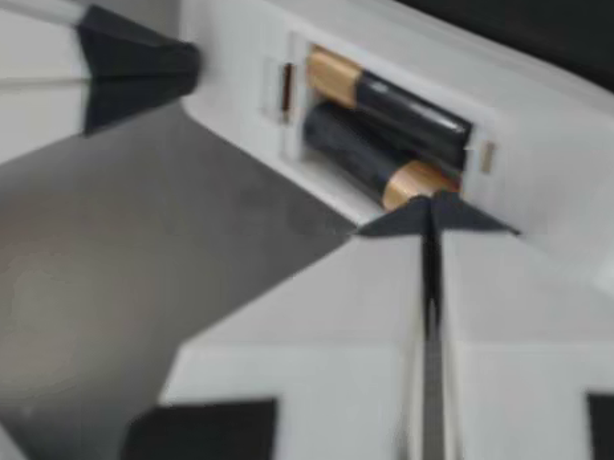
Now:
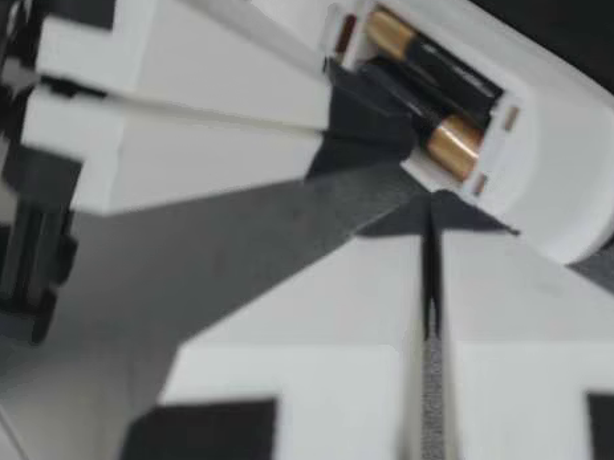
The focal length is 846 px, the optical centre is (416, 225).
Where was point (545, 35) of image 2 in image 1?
[523, 38]
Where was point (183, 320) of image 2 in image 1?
hidden
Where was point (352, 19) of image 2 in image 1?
[289, 68]
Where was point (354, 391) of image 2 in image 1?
moved
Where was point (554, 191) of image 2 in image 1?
[565, 239]
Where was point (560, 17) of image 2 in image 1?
[535, 13]
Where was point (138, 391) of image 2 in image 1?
out of view
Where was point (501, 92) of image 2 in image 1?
[471, 126]
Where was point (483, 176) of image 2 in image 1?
hidden
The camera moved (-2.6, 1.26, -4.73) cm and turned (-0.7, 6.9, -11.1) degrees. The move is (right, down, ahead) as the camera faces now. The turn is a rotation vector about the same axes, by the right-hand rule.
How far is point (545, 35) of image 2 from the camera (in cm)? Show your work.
In image 1: (523, 38)
Lens distortion: small
Without the rotation = (523, 38) rotated by (0.7, -6.9, 11.1) degrees = (456, 43)
Shift in x = 456 - 545 = -89 px
Pixels from centre = 456 - 416 = 40 px
Depth = (focal length · move right - pixels from centre · move ahead) / shift = (846 · (-2.6) - 40 · (-4.73)) / (-89) = (-2199.6 - (-189.2)) / (-89) = -2010.4 / (-89) = 22.6 cm
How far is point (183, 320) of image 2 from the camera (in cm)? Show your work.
In image 1: hidden, so can't triangulate
Depth ≈ 35.9 cm
